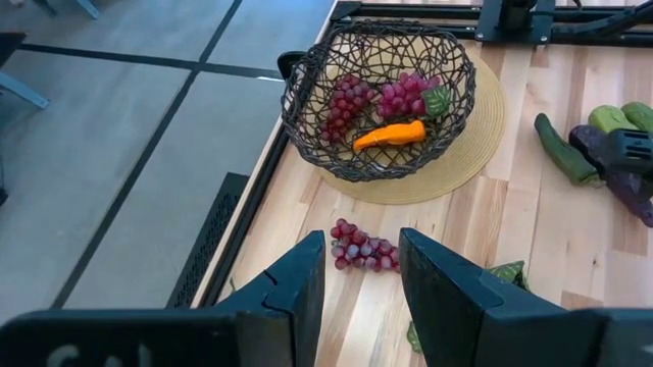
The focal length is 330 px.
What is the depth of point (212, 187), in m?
1.71
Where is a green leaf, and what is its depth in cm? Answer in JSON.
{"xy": [436, 97], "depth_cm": 55.5}
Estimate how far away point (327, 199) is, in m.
0.59
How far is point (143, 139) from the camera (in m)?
1.99
